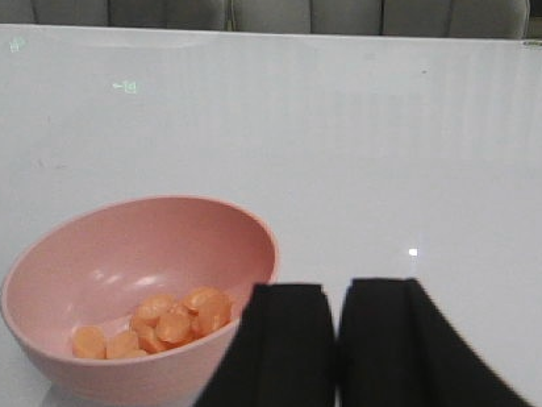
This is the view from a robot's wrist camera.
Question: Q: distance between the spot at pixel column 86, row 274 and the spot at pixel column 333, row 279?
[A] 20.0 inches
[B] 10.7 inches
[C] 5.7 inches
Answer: C

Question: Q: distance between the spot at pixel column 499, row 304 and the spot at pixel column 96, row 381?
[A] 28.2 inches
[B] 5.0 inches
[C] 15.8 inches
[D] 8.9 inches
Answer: D

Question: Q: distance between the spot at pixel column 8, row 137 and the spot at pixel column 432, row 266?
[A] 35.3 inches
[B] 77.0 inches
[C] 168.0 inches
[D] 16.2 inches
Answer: D

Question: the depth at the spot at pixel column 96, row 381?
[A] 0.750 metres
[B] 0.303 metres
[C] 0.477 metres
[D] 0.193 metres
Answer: B

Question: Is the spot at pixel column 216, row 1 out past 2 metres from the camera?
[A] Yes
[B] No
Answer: B

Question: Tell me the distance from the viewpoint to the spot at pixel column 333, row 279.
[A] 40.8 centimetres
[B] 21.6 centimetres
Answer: A

